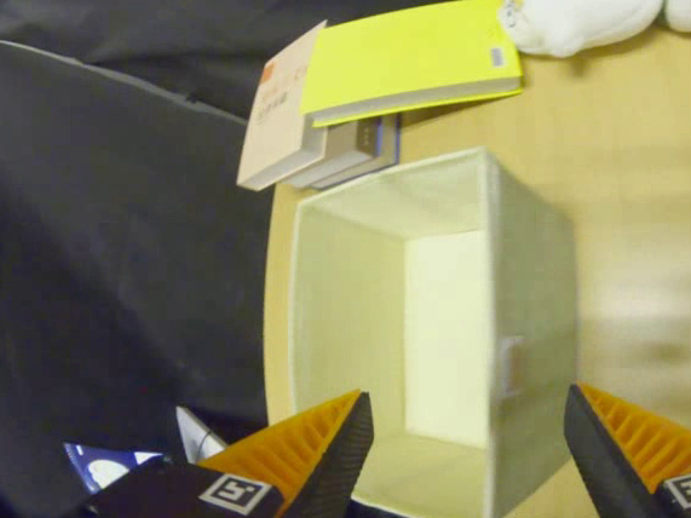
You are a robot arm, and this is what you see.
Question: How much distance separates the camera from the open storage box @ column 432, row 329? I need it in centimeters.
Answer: 39.8 cm.

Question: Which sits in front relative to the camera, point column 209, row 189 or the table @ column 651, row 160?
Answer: The table @ column 651, row 160.

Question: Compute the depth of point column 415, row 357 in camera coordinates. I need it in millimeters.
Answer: 409 mm.

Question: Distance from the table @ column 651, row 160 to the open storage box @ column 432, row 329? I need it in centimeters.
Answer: 29.5 cm.

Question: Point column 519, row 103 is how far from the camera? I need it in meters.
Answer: 0.374 m.

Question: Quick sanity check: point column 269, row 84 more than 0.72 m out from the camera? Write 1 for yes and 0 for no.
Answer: 0

